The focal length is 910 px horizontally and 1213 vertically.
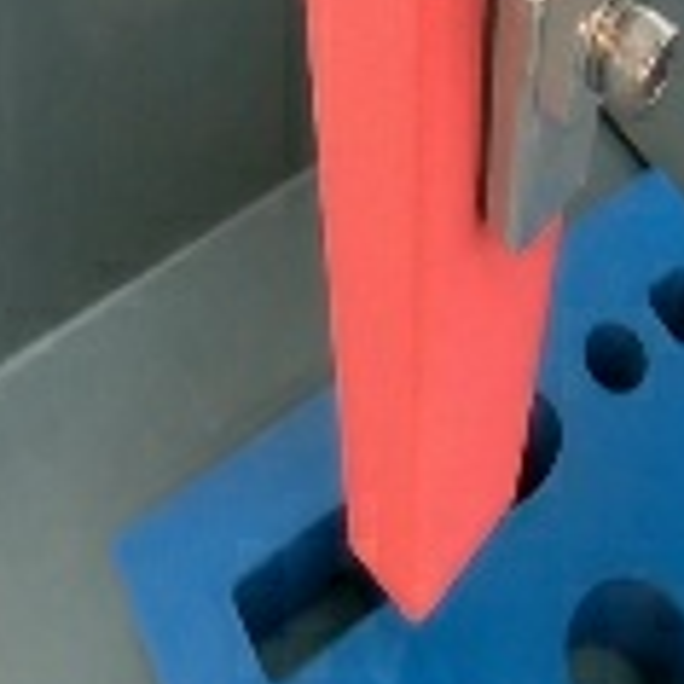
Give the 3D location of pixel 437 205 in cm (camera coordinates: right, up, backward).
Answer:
(1.4, 1.5, -13.0)

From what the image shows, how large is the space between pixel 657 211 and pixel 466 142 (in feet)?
0.776

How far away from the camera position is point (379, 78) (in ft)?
0.393

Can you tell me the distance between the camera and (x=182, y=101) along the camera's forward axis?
1.203 ft

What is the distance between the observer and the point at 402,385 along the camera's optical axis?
0.519ft

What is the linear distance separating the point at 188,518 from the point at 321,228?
5.53 inches

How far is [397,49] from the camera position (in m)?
0.114

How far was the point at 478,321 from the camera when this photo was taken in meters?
0.157

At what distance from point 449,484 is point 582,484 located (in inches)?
4.87

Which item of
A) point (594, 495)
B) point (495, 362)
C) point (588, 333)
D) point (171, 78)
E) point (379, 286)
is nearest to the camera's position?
point (379, 286)

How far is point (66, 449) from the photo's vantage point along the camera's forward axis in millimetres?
356

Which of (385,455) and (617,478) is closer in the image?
(385,455)

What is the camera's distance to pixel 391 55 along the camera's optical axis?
0.115 meters

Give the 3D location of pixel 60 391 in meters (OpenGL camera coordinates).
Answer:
(-0.111, -0.014, -0.367)

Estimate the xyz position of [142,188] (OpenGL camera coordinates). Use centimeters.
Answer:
(-8.1, 4.7, -37.3)

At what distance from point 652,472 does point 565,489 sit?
30mm

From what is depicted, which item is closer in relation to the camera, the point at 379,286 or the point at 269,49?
the point at 379,286

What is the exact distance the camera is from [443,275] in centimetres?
14.1

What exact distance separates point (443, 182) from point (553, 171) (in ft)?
0.054

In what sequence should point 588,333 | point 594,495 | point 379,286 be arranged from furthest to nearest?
point 588,333, point 594,495, point 379,286

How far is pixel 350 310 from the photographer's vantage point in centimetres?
15.8

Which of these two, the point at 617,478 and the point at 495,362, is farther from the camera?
the point at 617,478

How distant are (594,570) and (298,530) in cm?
9.3
